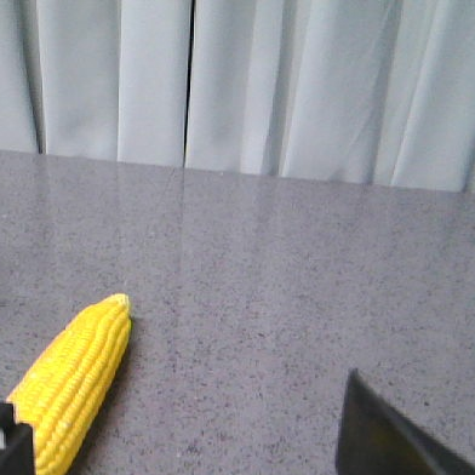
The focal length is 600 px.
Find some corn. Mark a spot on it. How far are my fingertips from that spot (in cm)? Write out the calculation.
Where the fingertips would meet: pixel (186, 440), depth ~ 11.7 cm
Corn: pixel (57, 399), depth ~ 33.8 cm
Ahead = object depth - fingertip depth = 33.8 - 11.7 = 22.1 cm
Right of the fingertips ~ -6.7 cm
Down from the fingertips ~ 3.7 cm
Straight-line distance = sqrt(ahead**2 + right**2 + down**2) = sqrt(22.1**2 + (-6.7)**2 + 3.7**2) = 23.4 cm
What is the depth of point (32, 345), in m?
0.451
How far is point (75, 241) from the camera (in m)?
0.596
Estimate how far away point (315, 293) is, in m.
0.530
